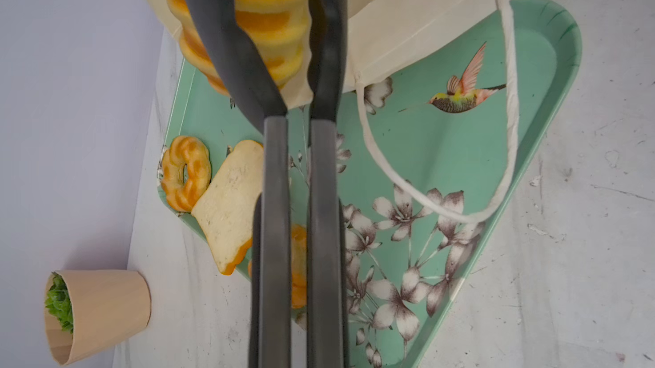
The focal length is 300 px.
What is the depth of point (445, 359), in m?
0.254
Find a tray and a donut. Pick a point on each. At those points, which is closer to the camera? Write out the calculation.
Tray: pixel (408, 272), depth ≈ 26.8 cm
Donut: pixel (183, 159), depth ≈ 44.4 cm
Compare the depths: 26.8 < 44.4
Closer to the camera: tray
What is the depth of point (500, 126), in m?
0.227
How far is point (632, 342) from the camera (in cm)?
19.0
